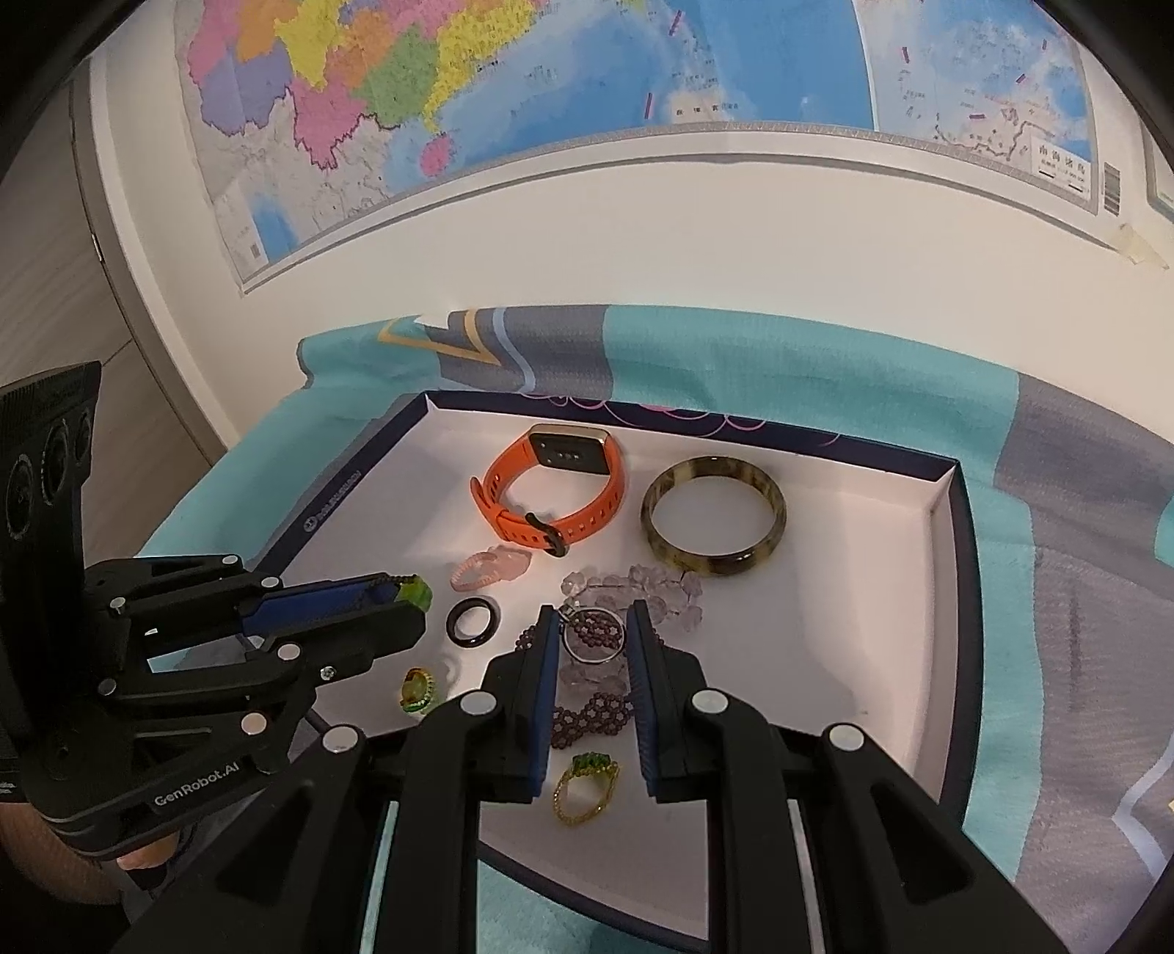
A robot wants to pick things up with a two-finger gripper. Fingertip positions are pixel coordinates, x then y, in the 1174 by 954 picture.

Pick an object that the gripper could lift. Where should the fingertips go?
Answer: [[473, 530], [634, 462]]

